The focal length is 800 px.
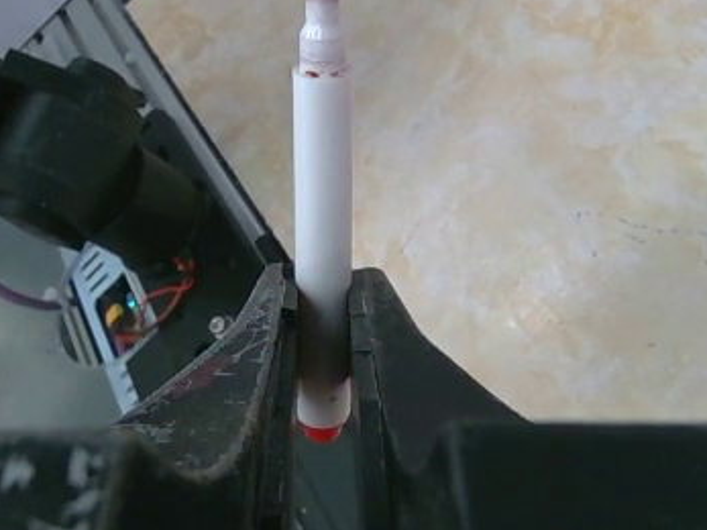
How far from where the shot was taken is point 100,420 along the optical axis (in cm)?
47.1

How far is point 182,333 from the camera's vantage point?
460 millimetres

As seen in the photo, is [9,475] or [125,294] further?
[125,294]

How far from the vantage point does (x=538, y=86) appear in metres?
0.405

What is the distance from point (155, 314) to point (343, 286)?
1.199 ft

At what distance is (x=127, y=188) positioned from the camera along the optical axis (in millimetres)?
420

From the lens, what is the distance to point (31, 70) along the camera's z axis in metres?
0.381

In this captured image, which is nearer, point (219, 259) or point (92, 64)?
point (92, 64)

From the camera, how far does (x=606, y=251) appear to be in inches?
14.04

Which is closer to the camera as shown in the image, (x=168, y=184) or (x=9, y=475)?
(x=9, y=475)

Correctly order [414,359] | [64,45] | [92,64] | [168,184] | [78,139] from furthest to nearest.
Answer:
[64,45] → [168,184] → [92,64] → [78,139] → [414,359]

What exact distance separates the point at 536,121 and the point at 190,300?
21.9cm

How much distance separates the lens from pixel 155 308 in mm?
479

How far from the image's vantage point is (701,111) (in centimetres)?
35.6

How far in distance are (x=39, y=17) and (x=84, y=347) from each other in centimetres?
34.0

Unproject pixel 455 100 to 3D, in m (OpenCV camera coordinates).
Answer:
(0.055, -0.090, 0.430)

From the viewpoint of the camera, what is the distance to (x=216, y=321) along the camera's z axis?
44.5 centimetres

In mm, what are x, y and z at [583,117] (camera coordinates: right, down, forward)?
(113, -72, 386)

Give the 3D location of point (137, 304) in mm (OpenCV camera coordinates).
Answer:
(-131, 23, 489)

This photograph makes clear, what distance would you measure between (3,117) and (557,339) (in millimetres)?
281

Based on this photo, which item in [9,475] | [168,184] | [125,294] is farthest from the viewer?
[125,294]

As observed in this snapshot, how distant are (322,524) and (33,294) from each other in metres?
0.283

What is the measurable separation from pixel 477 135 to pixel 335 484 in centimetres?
18.6
